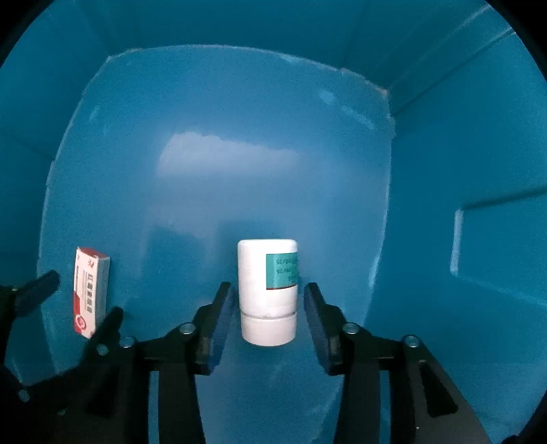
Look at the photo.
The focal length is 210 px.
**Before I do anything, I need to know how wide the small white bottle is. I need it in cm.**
2.9

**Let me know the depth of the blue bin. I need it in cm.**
14.2

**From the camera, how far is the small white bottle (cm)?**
9.8

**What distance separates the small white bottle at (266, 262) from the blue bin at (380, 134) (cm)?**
13.8

